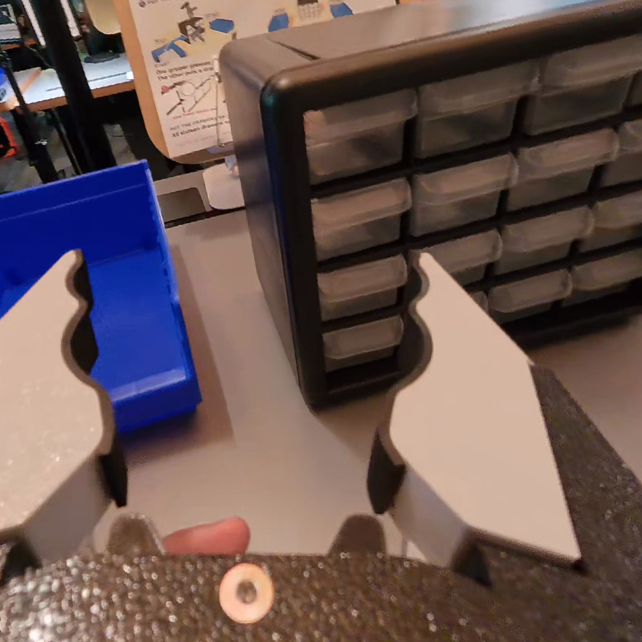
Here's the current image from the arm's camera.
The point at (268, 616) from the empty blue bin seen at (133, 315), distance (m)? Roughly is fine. 0.39 meters
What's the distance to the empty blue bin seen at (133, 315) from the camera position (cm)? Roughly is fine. 40 centimeters
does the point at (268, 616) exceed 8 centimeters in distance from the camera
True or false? false
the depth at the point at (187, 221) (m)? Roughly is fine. 0.55 meters
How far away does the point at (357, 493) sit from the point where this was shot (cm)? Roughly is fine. 27 centimeters
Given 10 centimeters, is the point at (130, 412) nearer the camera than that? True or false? false
